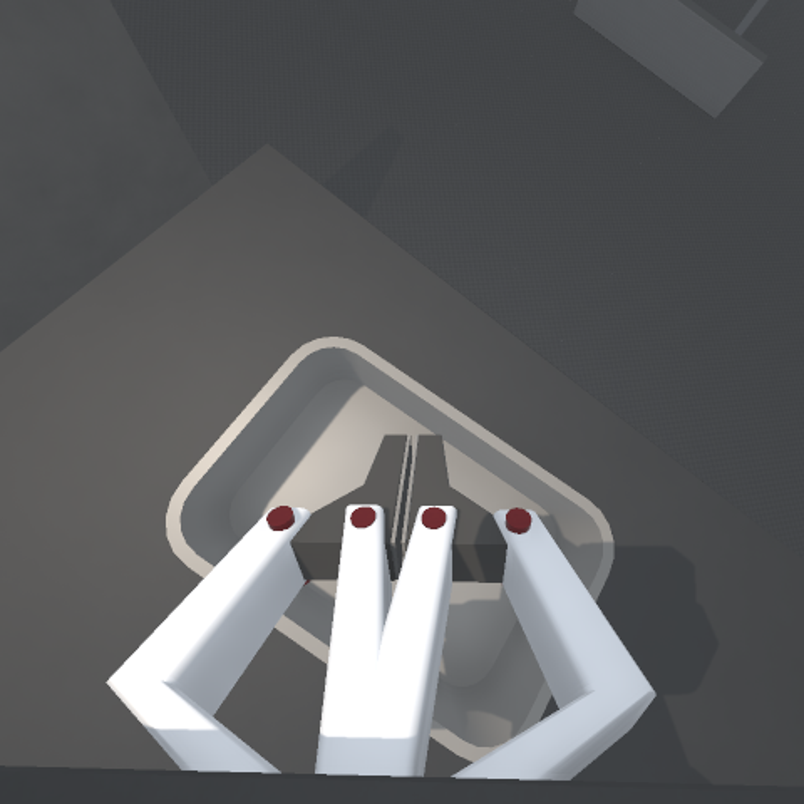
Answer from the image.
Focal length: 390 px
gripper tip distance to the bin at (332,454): 22.5 cm.
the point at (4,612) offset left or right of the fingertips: Left: 28.0 cm.
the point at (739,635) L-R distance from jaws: Right: 24.6 cm.
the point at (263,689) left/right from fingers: Left: 11.6 cm.
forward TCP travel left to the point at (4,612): 5.2 cm.
